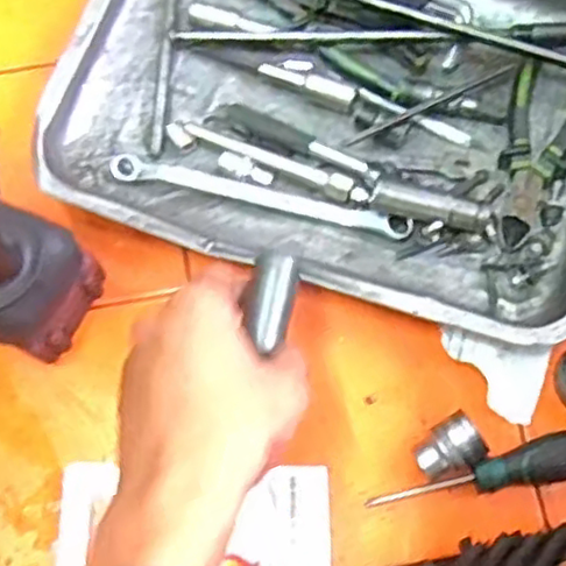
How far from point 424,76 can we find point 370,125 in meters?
0.070

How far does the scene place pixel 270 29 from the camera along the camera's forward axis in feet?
1.864

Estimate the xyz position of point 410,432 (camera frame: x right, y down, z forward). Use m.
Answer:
(0.083, 0.097, 0.500)

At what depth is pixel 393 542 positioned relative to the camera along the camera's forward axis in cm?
47.8

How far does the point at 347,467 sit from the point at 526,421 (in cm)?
12.1

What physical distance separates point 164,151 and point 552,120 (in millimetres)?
284

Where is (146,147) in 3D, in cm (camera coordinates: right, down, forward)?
(-9.9, -9.8, 54.8)

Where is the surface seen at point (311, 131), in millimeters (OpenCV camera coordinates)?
(21, -112, 560)

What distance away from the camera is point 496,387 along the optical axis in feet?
1.645

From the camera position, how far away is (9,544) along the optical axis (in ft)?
1.602

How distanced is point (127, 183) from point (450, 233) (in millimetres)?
227

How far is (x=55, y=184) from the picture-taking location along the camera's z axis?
50.5cm

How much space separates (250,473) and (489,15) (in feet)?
1.421

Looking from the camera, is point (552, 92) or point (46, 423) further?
point (552, 92)

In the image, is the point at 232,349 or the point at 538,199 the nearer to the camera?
the point at 232,349

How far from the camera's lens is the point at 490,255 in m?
0.518

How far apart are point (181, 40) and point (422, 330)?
0.278 meters

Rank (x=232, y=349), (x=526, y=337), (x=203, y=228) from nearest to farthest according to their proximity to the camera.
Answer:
1. (x=232, y=349)
2. (x=526, y=337)
3. (x=203, y=228)

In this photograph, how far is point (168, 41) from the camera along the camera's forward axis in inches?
22.27

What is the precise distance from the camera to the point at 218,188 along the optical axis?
530 mm

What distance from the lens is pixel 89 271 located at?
493 millimetres

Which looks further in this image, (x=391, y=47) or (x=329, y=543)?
(x=391, y=47)

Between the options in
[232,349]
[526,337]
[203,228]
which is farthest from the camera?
[203,228]
